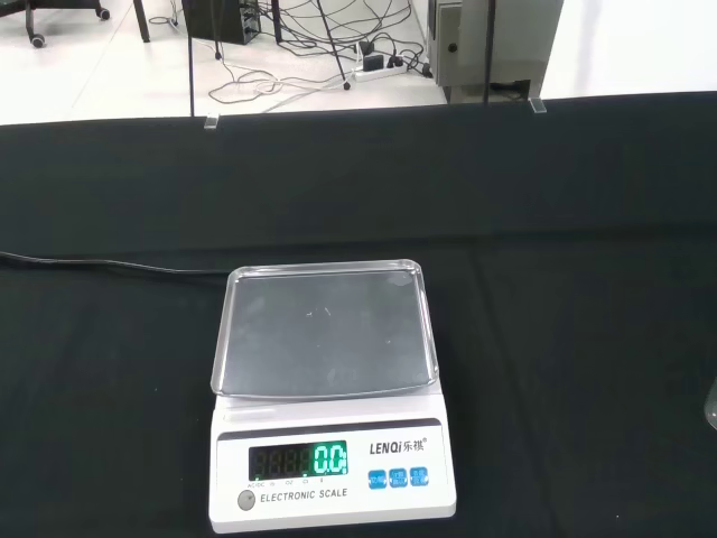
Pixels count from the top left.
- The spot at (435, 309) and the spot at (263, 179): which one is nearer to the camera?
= spot at (435, 309)
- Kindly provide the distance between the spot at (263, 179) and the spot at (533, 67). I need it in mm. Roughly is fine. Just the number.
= 1861
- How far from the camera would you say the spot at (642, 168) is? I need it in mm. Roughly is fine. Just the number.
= 918
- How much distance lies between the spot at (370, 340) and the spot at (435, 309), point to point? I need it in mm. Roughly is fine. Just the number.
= 140
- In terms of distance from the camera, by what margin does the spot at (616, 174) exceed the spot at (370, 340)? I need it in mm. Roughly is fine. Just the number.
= 315
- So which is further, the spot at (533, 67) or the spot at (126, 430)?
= spot at (533, 67)
